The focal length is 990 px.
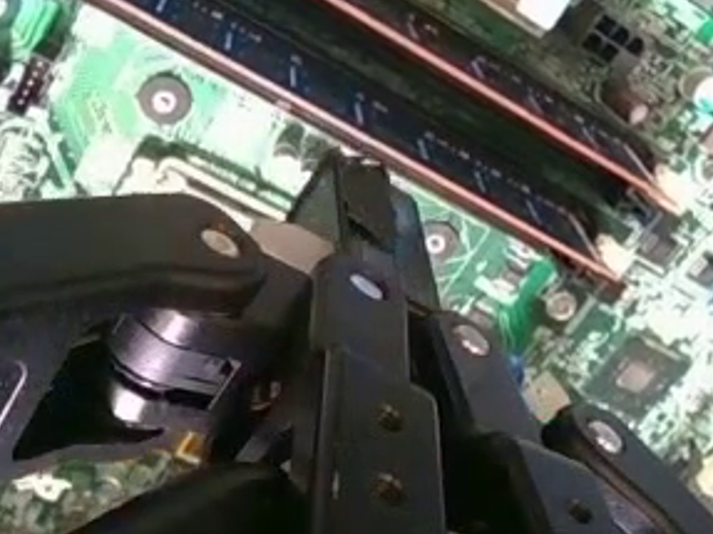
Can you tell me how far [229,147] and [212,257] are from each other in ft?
0.416

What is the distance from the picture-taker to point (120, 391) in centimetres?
10.6

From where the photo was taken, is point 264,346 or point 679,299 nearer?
point 264,346

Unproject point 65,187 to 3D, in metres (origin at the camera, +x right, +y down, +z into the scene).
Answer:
(-0.070, -0.019, 0.235)

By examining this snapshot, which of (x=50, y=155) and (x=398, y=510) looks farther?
(x=50, y=155)

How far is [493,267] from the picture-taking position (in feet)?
0.830

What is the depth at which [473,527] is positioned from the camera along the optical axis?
9.7cm

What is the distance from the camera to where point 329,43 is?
8.45 inches

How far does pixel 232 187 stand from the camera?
0.235 meters

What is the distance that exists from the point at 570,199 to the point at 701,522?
0.450ft

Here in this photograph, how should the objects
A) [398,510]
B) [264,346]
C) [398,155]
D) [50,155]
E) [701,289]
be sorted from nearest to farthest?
[398,510] < [264,346] < [398,155] < [50,155] < [701,289]

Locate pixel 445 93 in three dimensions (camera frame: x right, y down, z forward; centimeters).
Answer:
(2.0, -3.9, 22.2)

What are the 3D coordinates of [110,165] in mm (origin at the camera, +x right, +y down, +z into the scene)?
(-59, -24, 232)

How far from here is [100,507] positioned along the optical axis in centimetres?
28.5

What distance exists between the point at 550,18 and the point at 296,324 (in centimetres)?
11.5

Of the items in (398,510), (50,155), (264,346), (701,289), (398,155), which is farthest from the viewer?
(701,289)

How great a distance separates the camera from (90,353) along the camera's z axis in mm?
106

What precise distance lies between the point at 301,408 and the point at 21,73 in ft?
0.508

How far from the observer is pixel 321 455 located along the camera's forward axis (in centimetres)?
8.3

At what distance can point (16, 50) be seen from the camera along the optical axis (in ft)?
0.711

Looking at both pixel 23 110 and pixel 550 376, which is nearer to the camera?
pixel 23 110

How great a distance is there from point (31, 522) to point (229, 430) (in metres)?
0.201
